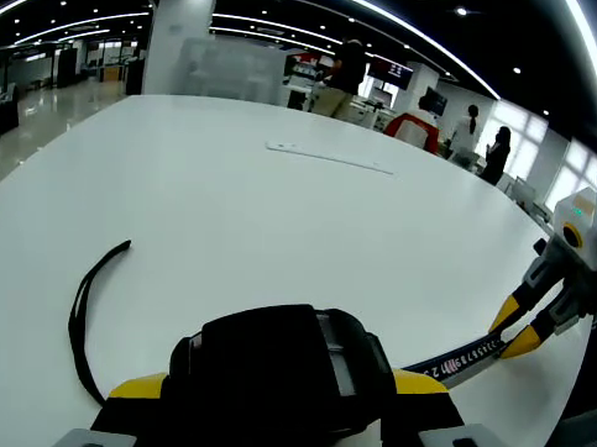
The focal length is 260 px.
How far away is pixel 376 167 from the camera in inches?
22.83

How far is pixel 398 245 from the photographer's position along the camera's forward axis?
307mm

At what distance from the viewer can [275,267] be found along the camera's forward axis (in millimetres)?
216

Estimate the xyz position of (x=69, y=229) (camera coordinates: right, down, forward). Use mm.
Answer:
(-213, -1, 177)

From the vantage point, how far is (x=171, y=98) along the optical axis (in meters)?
0.763

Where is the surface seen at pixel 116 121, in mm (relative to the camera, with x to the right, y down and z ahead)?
(-404, -243, 458)

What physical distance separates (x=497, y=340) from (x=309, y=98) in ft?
11.035

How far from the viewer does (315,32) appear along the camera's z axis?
527.3 centimetres

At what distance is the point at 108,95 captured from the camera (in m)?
3.406

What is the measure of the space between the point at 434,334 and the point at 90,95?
5400 millimetres

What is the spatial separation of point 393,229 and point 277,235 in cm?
17.1

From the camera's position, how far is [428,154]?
1.139m

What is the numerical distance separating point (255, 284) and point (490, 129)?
23.172 feet

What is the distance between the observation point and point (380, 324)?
19.2cm

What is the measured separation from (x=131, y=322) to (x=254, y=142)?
0.413 metres

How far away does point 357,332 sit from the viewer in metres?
0.077

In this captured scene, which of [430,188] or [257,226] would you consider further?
[430,188]

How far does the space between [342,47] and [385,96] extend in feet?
6.049

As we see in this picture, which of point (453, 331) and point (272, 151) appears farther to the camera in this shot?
point (272, 151)

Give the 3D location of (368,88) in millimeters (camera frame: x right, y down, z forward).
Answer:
(1367, -2647, 4495)

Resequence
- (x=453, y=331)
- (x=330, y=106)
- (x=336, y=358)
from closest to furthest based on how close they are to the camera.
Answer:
1. (x=336, y=358)
2. (x=453, y=331)
3. (x=330, y=106)

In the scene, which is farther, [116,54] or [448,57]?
[448,57]

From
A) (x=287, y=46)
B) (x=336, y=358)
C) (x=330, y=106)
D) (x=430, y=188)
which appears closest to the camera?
(x=336, y=358)
